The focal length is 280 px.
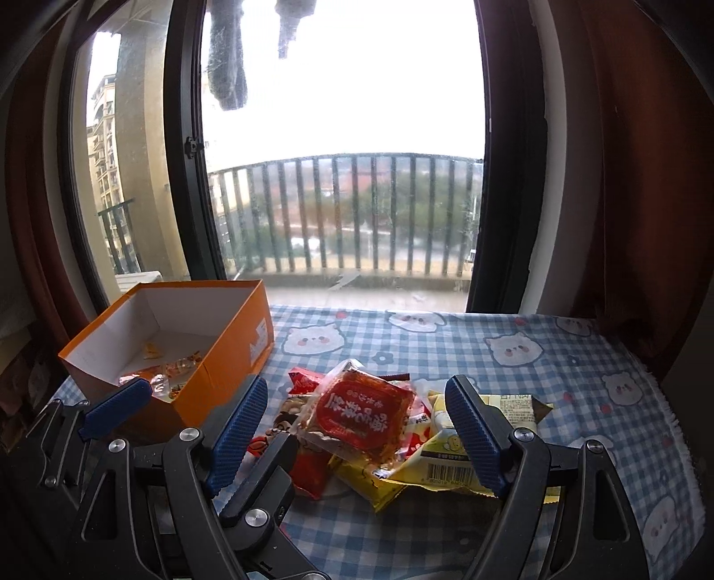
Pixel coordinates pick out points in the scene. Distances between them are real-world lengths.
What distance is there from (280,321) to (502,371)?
0.369 metres

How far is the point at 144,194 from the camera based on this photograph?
1.690 metres

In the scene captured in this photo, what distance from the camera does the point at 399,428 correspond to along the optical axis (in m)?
0.242

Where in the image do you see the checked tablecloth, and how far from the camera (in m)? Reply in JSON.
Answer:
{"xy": [558, 370], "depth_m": 0.322}

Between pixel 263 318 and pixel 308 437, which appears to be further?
pixel 263 318

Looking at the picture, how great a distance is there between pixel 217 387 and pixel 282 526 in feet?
0.502

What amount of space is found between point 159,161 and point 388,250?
2152 mm

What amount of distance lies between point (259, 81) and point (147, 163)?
1.964 m

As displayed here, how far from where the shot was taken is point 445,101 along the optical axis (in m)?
0.439

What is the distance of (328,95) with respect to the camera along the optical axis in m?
0.463

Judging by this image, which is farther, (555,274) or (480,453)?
(555,274)

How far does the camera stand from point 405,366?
36.7 cm

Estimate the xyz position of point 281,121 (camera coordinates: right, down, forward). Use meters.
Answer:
(-0.167, -0.417, 0.504)

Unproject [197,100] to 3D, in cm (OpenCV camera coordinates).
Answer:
(-39.7, -51.6, 45.8)

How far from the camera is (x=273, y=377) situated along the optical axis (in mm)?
356

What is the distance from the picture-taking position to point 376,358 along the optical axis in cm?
38.4

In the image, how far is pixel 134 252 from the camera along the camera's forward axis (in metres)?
1.947

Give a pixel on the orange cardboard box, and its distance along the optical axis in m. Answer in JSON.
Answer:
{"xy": [222, 357], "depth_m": 0.259}

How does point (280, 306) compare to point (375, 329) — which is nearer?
point (375, 329)
